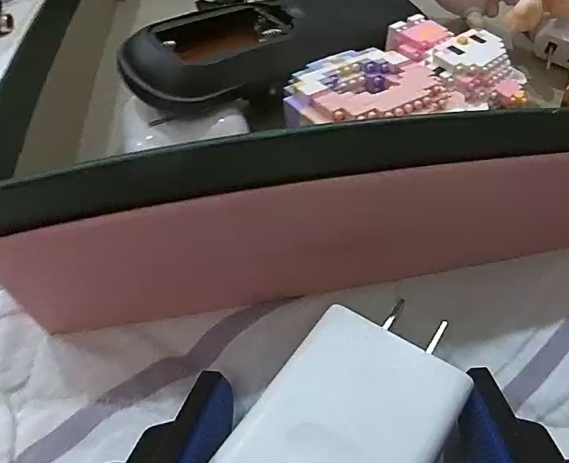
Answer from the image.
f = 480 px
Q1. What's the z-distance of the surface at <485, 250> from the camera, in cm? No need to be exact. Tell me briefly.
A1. From the viewpoint of this photo, the surface at <485, 250> is 13 cm away.

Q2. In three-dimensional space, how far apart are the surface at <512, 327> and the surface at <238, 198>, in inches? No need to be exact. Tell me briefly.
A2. The Euclidean distance from the surface at <512, 327> to the surface at <238, 198> measures 3 in.

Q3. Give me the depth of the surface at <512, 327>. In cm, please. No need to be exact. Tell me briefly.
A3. From the lens, the surface at <512, 327> is about 13 cm away.

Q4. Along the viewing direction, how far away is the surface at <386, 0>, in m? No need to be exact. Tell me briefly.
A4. Along the camera's viewing axis, the surface at <386, 0> is 0.21 m out.

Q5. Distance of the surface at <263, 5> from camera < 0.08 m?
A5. nope

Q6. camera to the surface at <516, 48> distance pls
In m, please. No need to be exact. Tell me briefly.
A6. The estimated depth of the surface at <516, 48> from the camera is 0.21 m.

